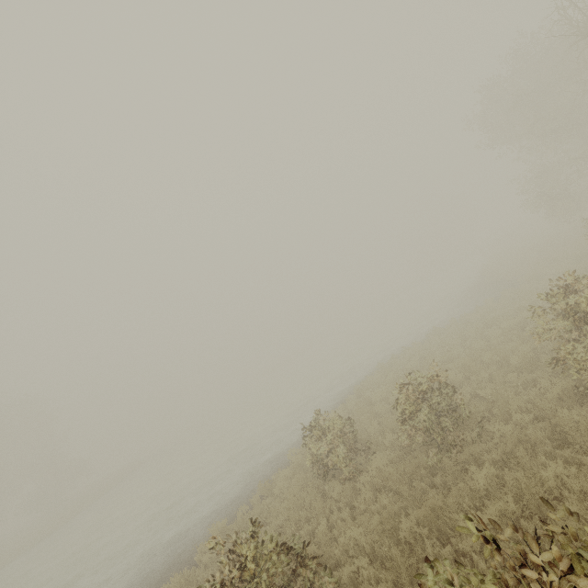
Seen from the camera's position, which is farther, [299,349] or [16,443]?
[299,349]

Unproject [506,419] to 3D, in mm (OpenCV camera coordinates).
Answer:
(5381, 3173, 7438)

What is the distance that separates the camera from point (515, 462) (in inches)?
230

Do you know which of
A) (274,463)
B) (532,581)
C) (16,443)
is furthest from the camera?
(16,443)

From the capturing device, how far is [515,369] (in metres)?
9.13

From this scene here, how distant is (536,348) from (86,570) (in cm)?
2300

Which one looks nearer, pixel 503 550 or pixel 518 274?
pixel 503 550

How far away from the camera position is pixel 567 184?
2256 centimetres

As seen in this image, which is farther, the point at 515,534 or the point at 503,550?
the point at 515,534

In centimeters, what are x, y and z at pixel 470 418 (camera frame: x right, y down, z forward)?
(466, 328, 775)

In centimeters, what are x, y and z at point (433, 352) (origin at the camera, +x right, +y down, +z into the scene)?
(745, 312, 1573)

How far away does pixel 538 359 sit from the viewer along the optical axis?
966 cm

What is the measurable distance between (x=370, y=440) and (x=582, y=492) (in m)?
6.45

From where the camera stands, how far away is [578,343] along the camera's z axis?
678cm

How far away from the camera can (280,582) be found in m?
6.24

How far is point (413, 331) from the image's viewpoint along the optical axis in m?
24.7

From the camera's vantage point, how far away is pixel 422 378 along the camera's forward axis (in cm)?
804

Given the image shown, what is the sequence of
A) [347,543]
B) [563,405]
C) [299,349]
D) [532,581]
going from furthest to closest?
[299,349] > [563,405] > [347,543] > [532,581]

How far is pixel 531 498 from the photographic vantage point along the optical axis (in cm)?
503

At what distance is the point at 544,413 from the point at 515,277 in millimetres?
19191
